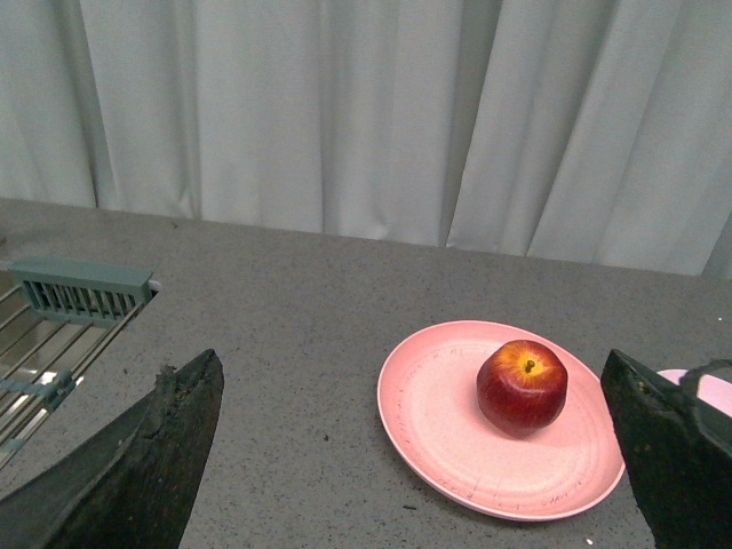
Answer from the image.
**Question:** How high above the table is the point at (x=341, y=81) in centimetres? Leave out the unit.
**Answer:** 23.5

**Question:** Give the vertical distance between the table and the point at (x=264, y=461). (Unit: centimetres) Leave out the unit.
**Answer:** 0.0

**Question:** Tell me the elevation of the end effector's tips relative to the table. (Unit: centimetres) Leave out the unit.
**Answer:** 27.8

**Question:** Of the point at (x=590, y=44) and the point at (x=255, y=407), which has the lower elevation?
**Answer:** point at (x=255, y=407)

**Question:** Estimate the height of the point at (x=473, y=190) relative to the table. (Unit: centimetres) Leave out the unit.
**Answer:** 10.8

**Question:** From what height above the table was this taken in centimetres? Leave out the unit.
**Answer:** 34.9

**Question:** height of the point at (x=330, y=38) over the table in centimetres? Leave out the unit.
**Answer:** 28.6

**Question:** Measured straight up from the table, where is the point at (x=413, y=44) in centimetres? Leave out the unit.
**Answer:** 28.8

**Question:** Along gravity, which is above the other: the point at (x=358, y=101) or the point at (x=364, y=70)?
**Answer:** point at (x=364, y=70)

